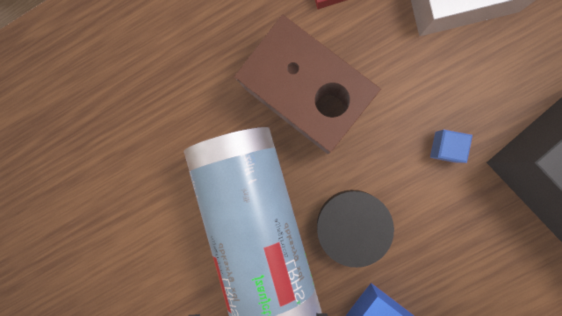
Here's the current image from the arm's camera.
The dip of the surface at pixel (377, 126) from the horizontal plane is 0°.
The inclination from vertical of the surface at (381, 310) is 90°.
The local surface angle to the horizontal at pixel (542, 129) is 90°.
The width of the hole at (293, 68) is 0.3 in.
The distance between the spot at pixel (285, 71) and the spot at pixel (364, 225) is 4.9 in.
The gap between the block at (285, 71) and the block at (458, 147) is 2.2 in.
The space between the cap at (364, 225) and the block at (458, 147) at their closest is 2.0 in.
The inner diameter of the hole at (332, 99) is 0.9 in.
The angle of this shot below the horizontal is 85°.
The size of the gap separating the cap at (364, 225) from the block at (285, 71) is 1.2 in.
